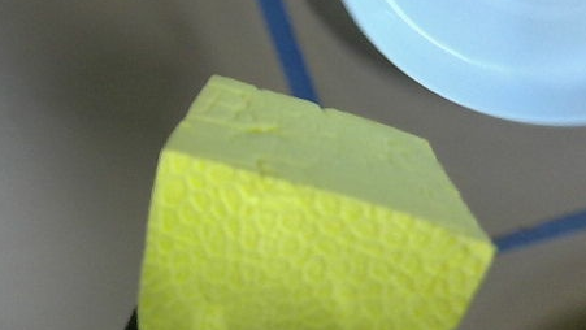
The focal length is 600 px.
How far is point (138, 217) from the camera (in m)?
0.273
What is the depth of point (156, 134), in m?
0.259
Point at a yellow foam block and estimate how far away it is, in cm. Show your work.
Pixel: (317, 253)
Edges: (148, 230), (477, 285)
Size in the image = √((477 - 148)² + (285 - 230)²) = 334 px
Real size ≈ 6.4 cm
Depth = focal length × real size / size in the image = 600 × 6.4 / 334 = 11.5 cm
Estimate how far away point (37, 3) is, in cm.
24.6
